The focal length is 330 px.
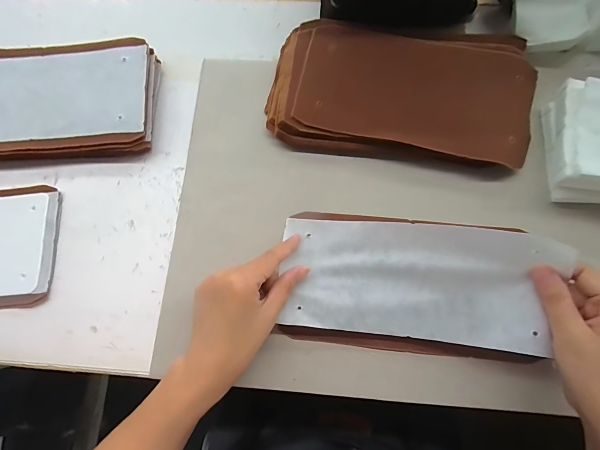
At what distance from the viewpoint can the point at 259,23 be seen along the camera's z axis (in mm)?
421

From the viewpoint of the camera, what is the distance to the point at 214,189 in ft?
1.211

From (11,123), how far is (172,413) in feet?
1.198

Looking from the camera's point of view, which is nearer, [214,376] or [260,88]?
[214,376]

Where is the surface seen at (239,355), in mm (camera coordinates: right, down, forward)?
(-51, 110, 279)

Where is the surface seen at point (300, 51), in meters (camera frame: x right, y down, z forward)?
(0.000, -0.198, 0.379)

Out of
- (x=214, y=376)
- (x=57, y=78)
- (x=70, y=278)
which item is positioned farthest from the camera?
(x=57, y=78)

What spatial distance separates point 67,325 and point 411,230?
1.171 feet

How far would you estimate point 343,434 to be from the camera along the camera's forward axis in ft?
1.288

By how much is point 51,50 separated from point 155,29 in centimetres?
12.5

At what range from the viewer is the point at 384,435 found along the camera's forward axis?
40.1cm

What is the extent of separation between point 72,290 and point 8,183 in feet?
0.504

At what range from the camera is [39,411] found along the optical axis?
0.957 metres

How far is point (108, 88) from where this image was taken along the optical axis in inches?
14.86

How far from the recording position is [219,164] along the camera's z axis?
37.2 cm

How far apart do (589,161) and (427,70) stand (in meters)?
0.180

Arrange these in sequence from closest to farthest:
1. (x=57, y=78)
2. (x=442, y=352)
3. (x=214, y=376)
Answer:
(x=214, y=376) < (x=442, y=352) < (x=57, y=78)

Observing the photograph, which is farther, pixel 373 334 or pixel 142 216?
pixel 142 216

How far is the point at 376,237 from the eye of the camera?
1.083ft

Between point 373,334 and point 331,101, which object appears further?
point 331,101

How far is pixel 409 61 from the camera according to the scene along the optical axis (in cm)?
36.8

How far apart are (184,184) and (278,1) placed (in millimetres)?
265

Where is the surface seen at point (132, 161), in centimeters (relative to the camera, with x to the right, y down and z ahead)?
(-19.1, -7.2, 37.8)
